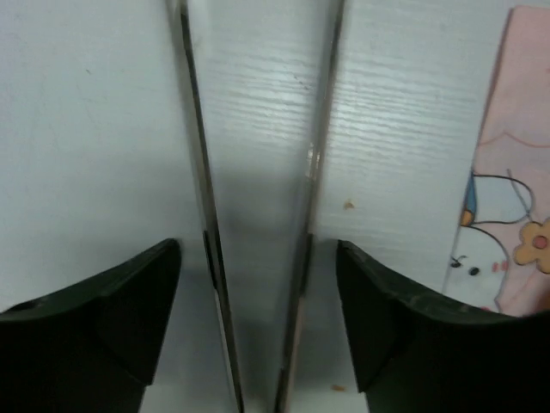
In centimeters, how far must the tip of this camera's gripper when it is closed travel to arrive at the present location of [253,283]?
1.6

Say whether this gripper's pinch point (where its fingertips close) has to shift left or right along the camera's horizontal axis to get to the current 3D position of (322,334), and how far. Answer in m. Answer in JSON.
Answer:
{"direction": "right", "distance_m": 0.030}

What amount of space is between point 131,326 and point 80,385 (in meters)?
0.026

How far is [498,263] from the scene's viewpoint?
0.487 feet

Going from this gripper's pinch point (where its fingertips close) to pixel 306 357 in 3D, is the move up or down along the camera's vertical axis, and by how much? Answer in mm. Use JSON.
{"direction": "down", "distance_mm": 52}

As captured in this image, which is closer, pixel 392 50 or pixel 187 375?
pixel 392 50

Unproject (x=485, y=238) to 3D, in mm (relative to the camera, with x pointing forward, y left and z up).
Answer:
(147, -96, -13)

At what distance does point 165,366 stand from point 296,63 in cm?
14.8

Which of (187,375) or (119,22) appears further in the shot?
(187,375)

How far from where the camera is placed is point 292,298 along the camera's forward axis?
0.152m

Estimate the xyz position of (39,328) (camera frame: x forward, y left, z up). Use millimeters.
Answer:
(62, 42, -22)

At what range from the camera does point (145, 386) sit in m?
0.112

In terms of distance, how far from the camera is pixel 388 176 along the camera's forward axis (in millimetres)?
144

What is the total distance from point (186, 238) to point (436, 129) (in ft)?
0.383

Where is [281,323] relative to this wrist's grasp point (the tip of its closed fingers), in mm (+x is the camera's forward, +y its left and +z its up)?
(5, -11, -35)

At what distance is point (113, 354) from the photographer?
90 millimetres

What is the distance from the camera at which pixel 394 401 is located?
3.23 inches

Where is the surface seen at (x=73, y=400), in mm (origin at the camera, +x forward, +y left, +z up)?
(76, 44, -43)

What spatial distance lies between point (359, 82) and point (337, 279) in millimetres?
84

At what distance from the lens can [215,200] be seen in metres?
0.146

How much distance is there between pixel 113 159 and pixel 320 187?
0.089 m

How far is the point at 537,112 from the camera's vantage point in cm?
14.0

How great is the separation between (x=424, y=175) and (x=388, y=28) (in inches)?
2.45

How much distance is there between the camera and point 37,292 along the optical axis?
0.153 m

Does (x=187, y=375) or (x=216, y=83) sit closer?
(x=216, y=83)
